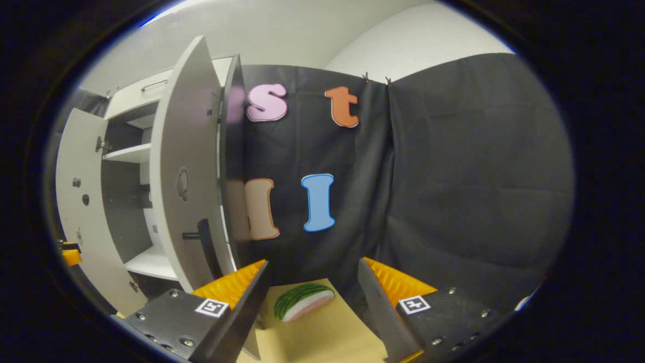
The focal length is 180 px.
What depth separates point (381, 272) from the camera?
11.6 cm

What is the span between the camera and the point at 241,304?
6.9cm

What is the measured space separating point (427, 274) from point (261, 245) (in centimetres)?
88.4

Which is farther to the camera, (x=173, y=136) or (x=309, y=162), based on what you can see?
(x=309, y=162)

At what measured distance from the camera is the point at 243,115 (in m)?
0.653

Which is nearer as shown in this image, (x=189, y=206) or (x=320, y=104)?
(x=189, y=206)

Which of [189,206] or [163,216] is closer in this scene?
[163,216]

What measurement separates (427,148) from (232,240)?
2.961 ft

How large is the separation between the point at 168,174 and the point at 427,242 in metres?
0.993

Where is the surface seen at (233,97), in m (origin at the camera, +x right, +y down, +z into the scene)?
(-0.250, -0.281, 0.413)

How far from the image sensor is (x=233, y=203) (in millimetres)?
418

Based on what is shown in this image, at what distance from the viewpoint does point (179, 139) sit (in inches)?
6.63

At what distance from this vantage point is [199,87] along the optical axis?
0.200 metres

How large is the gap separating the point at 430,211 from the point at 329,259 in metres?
0.614

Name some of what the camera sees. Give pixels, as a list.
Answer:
- dark handle [202, 237]

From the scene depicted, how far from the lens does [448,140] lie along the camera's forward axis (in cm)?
64.5

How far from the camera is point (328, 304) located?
25.77 inches

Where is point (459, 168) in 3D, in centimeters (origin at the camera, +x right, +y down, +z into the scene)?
(59.7, -7.3, 60.2)
